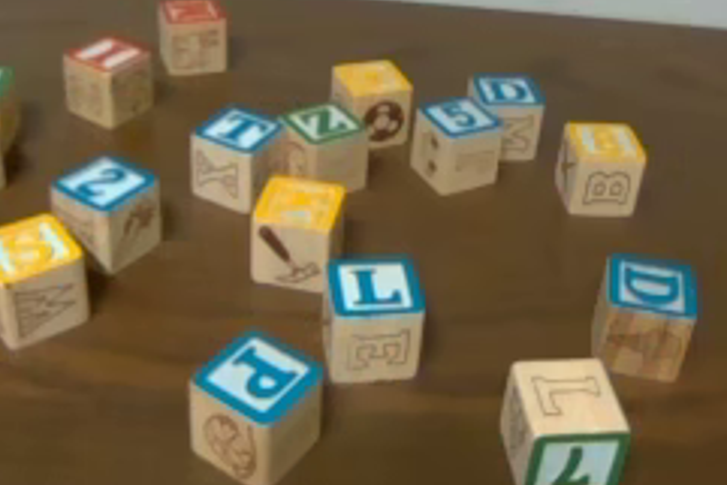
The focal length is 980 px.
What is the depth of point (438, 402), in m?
0.331
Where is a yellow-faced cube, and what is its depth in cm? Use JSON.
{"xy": [28, 260], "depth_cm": 33.0}
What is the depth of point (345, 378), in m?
0.332
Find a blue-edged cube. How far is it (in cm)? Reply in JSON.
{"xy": [372, 305], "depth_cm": 32.1}
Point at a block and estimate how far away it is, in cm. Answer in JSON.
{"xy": [257, 384], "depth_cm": 28.5}
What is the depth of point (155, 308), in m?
0.360
